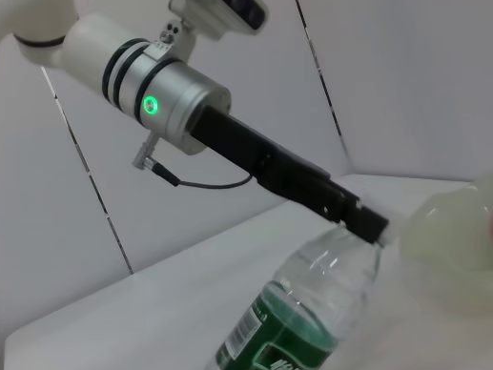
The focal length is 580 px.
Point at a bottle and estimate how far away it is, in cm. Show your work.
Position in the image: (305, 311)
Edges: (255, 300), (328, 356)
Size in the image = sqrt((328 - 255)^2 + (356 - 300)^2) = 92 px
Actual size: about 5.7 cm
Distance = focal length * actual size / size in the image = 580 * 5.7 / 92 = 35.9 cm
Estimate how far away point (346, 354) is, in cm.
45.1
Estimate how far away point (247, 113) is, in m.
0.912
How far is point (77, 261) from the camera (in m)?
0.883
